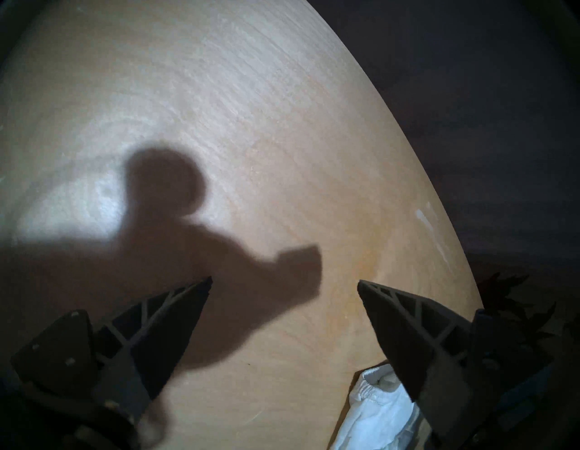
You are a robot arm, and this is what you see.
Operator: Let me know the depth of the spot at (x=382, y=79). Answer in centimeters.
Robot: 69.1 cm.
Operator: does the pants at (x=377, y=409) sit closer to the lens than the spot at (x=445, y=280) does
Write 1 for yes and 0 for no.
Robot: 1
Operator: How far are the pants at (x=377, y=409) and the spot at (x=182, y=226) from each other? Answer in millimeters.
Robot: 232 mm.
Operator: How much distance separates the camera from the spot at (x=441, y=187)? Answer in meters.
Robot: 0.922 m.
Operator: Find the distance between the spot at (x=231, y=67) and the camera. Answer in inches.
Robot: 4.7 in.
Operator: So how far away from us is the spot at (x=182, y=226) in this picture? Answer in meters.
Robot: 0.112 m.
